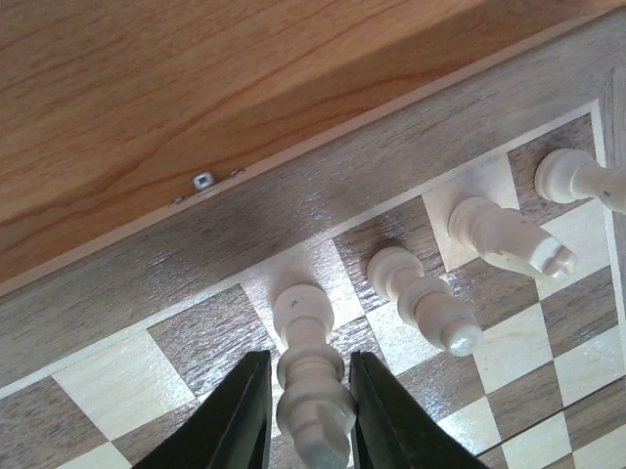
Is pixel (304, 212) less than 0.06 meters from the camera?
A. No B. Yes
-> A
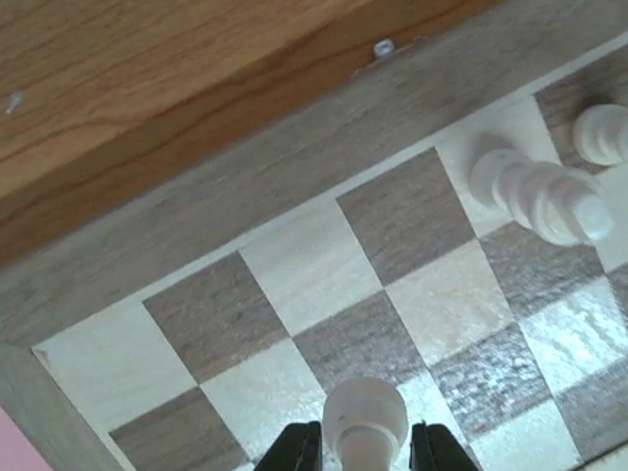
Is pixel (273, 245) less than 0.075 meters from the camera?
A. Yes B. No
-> B
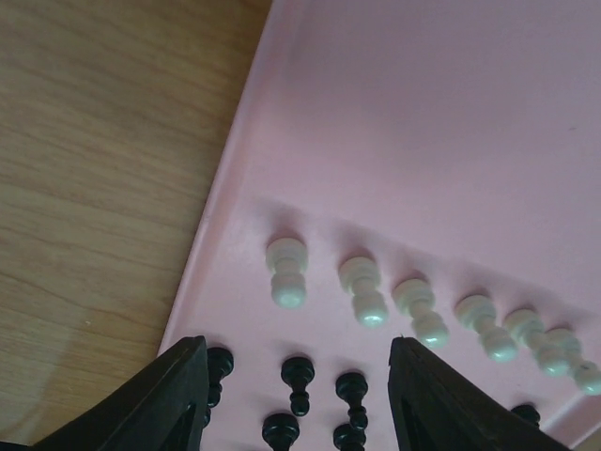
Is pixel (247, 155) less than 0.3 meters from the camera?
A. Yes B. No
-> A
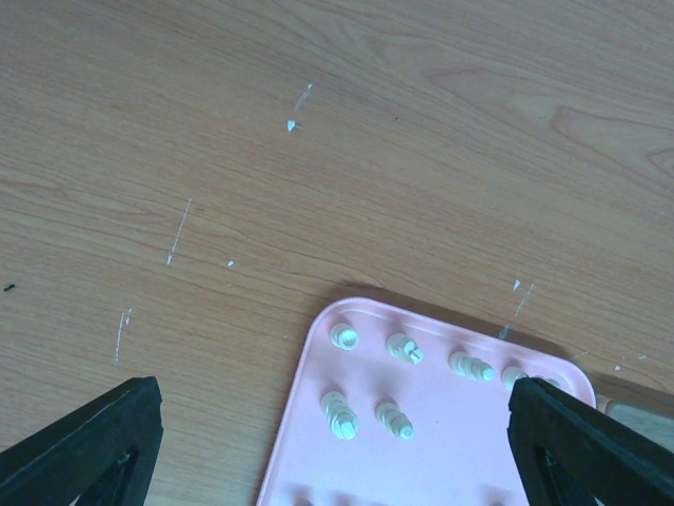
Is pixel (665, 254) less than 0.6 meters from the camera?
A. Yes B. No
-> A
